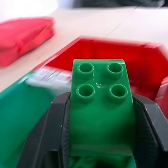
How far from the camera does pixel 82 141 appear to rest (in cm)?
7.7

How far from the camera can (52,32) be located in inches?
21.91

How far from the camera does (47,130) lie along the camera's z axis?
0.061 meters

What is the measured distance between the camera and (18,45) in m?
0.425

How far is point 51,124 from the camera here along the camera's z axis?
0.064 meters

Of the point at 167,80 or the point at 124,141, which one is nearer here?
the point at 124,141

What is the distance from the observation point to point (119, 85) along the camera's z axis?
0.085 m

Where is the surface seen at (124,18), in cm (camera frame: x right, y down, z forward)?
(14.6, -23.7, 62.5)

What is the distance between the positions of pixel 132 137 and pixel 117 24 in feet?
1.839

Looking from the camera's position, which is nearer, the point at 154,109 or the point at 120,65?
the point at 154,109

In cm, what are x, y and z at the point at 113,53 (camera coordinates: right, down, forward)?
(4.7, -4.8, 27.2)

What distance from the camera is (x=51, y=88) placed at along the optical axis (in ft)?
0.674

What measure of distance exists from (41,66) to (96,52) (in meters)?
0.096

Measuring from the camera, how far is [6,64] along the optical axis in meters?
0.449

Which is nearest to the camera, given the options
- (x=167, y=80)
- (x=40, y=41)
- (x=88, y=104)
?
(x=88, y=104)

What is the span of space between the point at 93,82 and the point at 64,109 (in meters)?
0.026

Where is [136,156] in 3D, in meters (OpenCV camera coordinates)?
(0.022, 0.031, 0.073)

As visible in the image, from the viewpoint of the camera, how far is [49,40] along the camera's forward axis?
56.2cm

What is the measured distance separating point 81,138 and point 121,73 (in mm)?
39

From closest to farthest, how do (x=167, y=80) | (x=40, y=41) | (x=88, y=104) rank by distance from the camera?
(x=88, y=104) → (x=167, y=80) → (x=40, y=41)

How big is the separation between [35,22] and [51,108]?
508mm

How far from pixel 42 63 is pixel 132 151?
0.199 metres

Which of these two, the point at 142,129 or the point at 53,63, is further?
the point at 53,63
